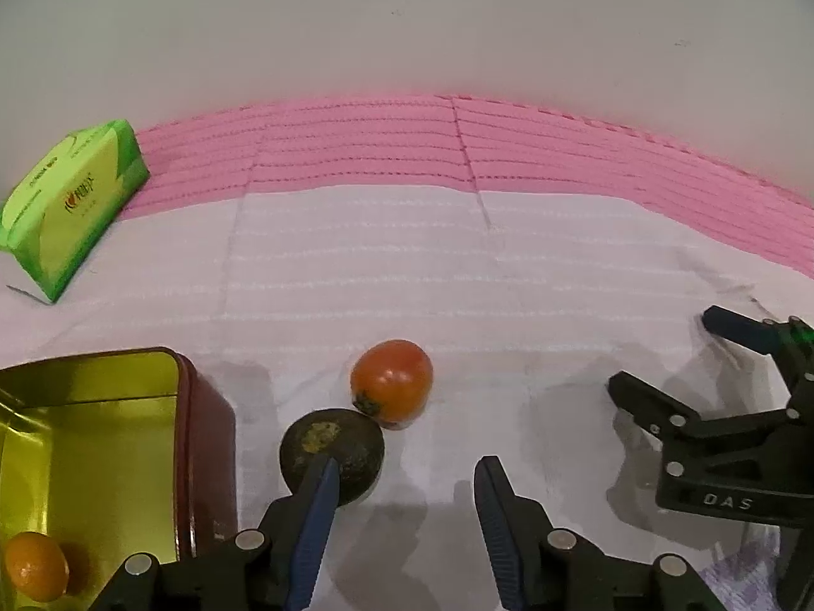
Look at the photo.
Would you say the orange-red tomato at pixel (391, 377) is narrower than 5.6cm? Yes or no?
yes
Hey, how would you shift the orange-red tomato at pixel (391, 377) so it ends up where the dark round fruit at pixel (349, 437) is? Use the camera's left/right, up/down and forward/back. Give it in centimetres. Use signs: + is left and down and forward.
[+1.5, +2.2, -0.9]
